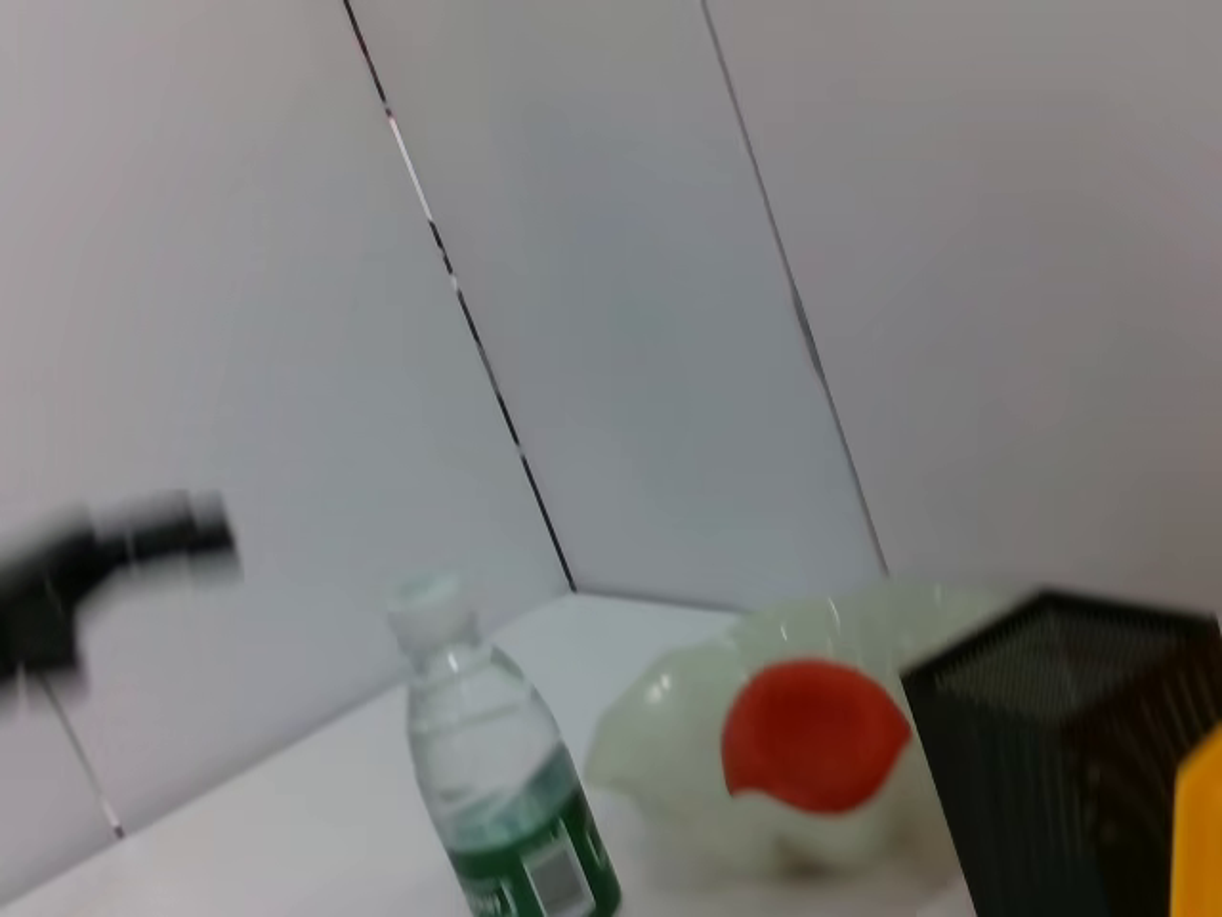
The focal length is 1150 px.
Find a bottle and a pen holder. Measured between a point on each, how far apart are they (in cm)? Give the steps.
Bottle: pixel (506, 807), depth ≈ 44.3 cm
Pen holder: pixel (1058, 717), depth ≈ 33.3 cm
Gap across the image ≈ 17.9 cm
Depth gap = 44.3 − 33.3 = 11.0 cm
Total distance = √(gap across the image² + depth gap²) = √(17.9² + 11.0²) = 21.0 cm
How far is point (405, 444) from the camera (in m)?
0.944
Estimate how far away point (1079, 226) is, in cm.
48.7
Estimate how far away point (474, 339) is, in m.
0.969
